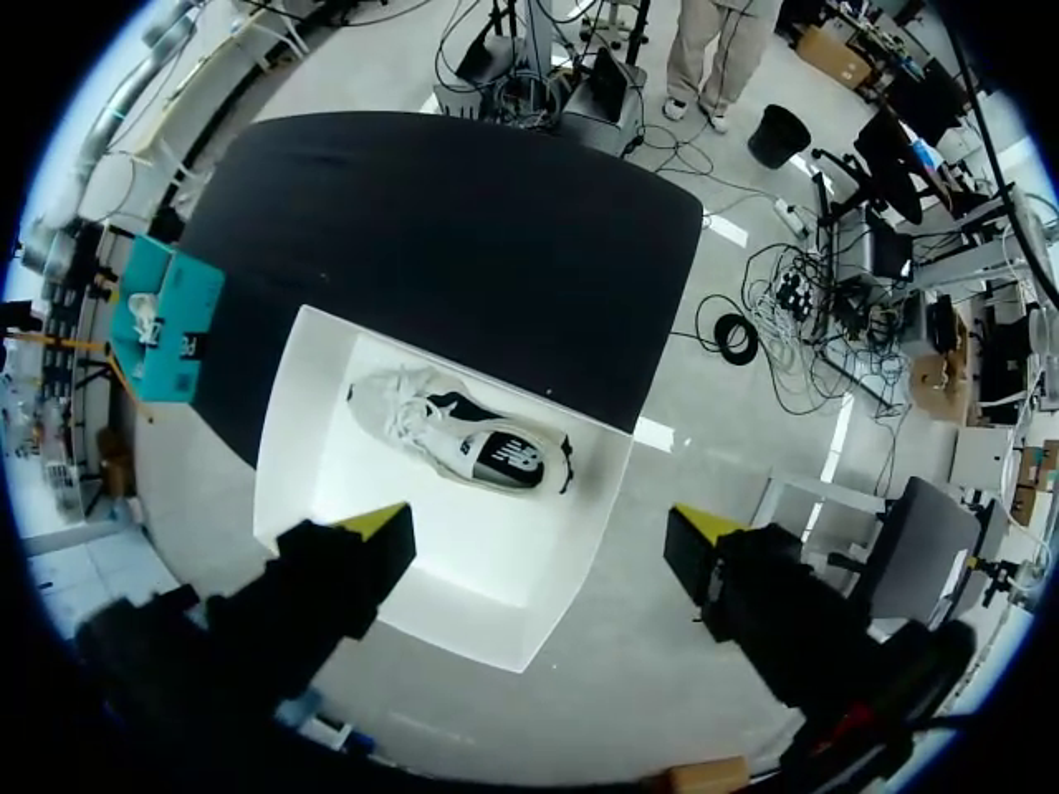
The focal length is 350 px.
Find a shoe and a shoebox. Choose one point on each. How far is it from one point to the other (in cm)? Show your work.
Shoe: pixel (421, 412), depth ≈ 37.2 cm
Shoebox: pixel (502, 563), depth ≈ 44.2 cm
Difference in the image plane ≈ 23.0 cm
Depth difference = 44.2 - 37.2 = 7.0 cm
Distance = sqrt(difference in the image plane^2 + depth difference^2) = sqrt(23.0^2 + 7.0^2) = 24.0 cm
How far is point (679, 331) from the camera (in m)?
1.197
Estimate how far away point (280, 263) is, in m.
0.465
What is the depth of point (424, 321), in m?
0.452
